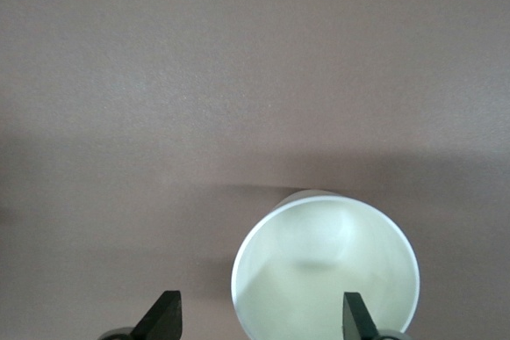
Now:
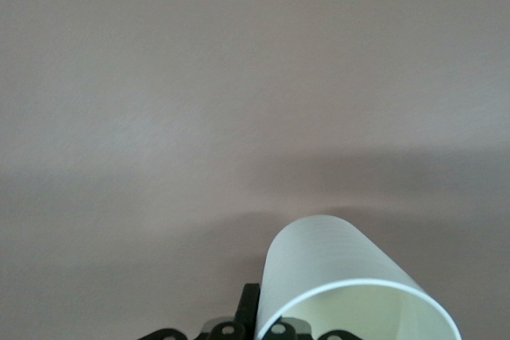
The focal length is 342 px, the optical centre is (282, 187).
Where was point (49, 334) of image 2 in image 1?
[142, 255]
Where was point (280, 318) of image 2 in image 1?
on the gripper
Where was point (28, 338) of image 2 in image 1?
[120, 257]
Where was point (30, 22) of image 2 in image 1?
out of view
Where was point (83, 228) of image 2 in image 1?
[192, 142]
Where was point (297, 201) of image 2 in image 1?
[433, 135]
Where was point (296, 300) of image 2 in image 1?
moved
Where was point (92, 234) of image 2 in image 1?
[201, 149]
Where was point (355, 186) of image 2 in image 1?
[501, 125]
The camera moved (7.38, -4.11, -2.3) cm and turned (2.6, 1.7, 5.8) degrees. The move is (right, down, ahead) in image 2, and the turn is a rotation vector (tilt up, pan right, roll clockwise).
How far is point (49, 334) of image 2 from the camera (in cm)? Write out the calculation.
Match in image 1: (142, 255)
Lens distortion: small
Without the rotation = (142, 255) rotated by (-2.6, -1.7, -5.8) degrees = (137, 287)
Shift in x = 137 - 49 = 88 px
Pixels from centre = 137 - 282 = -145 px
Depth = (focal length * move right - pixels from centre * move ahead) / shift = (342 * 7.38 - (-145) * (-2.3)) / 88 = (2523.96 - 333.5) / 88 = 2190.46 / 88 = 24.9 cm
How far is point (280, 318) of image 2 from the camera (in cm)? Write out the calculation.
Match in image 1: it moves with the camera, so can't triangulate
Depth by eye: about 12.6 cm
